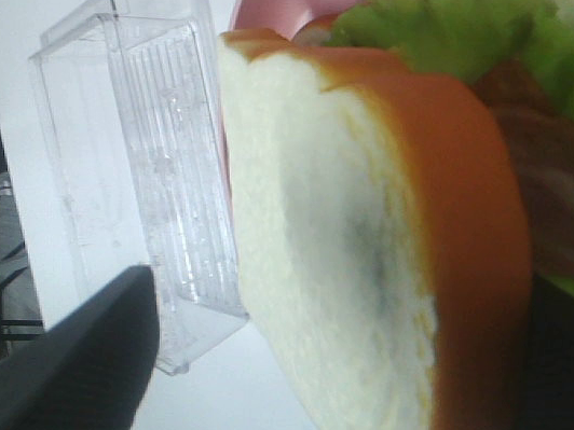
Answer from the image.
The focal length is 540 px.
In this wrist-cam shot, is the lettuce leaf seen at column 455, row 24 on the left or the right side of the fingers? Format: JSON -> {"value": "right"}
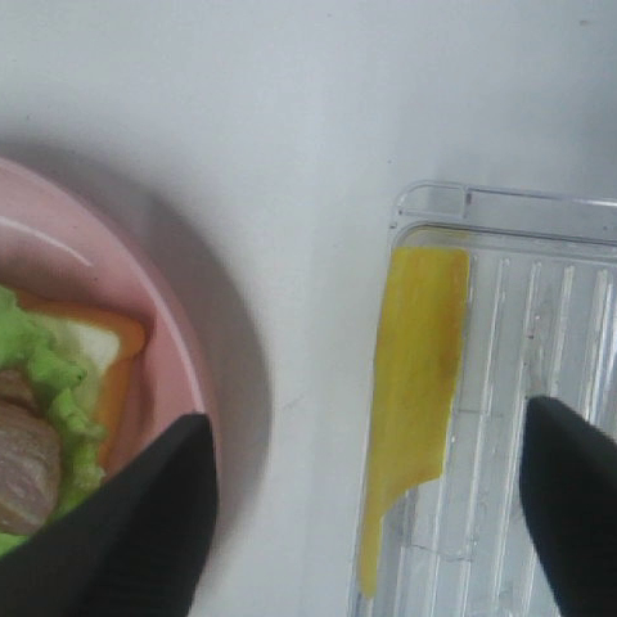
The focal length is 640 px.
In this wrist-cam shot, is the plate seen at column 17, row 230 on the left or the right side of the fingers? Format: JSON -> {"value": "left"}
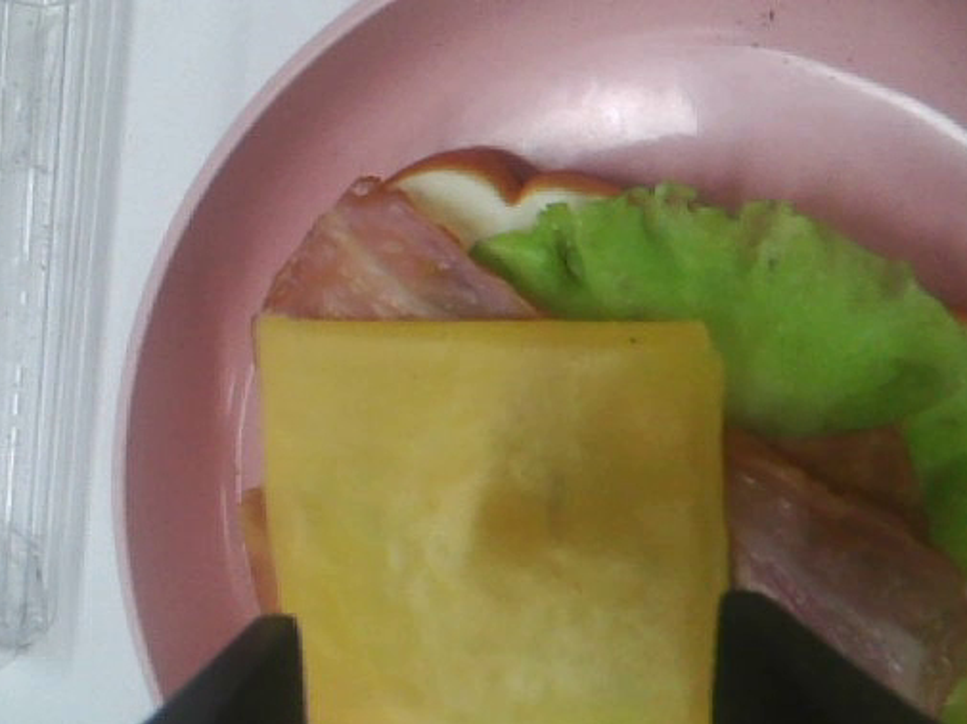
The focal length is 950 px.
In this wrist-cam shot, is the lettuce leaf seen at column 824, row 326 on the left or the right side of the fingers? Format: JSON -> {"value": "right"}
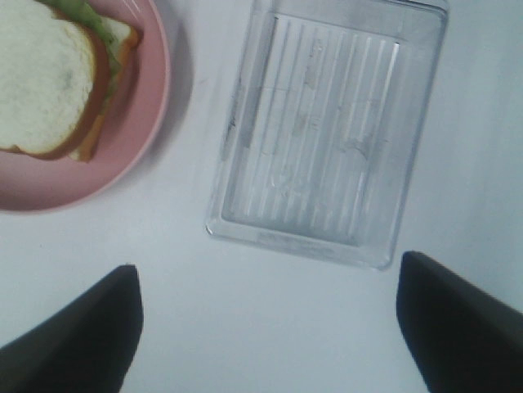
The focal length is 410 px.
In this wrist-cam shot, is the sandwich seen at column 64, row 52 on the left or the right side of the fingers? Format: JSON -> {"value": "left"}
